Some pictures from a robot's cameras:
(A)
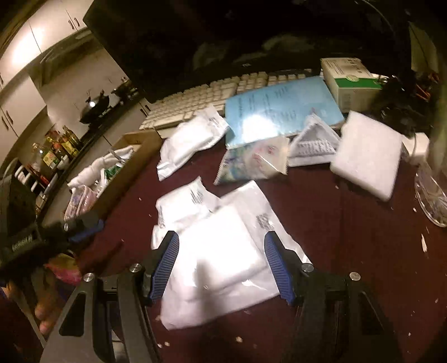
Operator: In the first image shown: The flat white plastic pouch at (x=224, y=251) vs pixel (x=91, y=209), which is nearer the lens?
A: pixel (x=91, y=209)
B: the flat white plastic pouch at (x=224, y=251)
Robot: B: the flat white plastic pouch at (x=224, y=251)
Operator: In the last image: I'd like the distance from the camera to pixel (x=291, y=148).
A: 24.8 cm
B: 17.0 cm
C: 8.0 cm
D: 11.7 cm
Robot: B: 17.0 cm
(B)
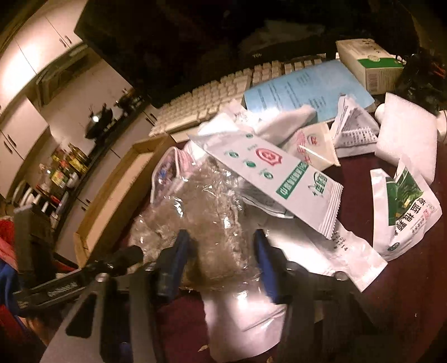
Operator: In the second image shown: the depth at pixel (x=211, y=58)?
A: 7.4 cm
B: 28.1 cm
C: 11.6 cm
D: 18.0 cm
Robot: B: 28.1 cm
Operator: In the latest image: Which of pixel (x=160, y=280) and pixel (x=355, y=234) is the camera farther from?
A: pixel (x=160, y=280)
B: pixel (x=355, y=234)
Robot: B: pixel (x=355, y=234)
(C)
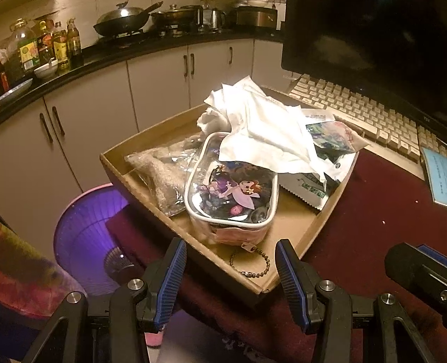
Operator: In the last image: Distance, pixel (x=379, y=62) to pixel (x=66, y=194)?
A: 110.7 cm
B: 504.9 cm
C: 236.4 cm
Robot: A: 110.7 cm
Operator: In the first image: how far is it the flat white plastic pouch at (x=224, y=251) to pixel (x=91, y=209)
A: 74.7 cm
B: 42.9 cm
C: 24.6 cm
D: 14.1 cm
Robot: C: 24.6 cm
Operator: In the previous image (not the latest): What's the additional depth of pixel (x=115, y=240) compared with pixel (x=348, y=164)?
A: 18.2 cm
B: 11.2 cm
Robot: B: 11.2 cm
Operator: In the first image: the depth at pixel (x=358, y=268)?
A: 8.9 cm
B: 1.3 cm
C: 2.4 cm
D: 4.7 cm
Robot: A: 8.9 cm
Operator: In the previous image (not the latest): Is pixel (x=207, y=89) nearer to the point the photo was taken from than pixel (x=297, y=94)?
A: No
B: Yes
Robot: A: No
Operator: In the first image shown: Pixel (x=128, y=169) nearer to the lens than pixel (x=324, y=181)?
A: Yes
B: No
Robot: B: No
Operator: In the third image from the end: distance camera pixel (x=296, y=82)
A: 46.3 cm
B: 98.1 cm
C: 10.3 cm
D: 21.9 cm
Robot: D: 21.9 cm
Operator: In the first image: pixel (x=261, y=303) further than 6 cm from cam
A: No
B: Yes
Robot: B: Yes
